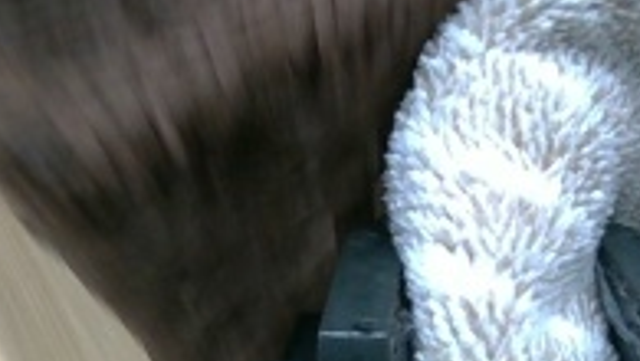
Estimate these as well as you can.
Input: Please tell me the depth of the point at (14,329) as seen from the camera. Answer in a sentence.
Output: I'd estimate 7.9 inches.
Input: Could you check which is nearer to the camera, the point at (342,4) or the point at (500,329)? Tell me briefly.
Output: The point at (500,329).
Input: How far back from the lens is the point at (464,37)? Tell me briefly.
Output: Close to 3.6 inches.
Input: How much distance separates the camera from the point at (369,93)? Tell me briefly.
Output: 3.7 inches.
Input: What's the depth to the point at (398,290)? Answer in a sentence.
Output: The point at (398,290) sits about 3.3 inches away.
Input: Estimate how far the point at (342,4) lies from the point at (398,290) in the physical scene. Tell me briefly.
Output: approx 1.7 inches
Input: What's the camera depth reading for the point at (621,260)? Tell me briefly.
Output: Depth: 3.4 inches.
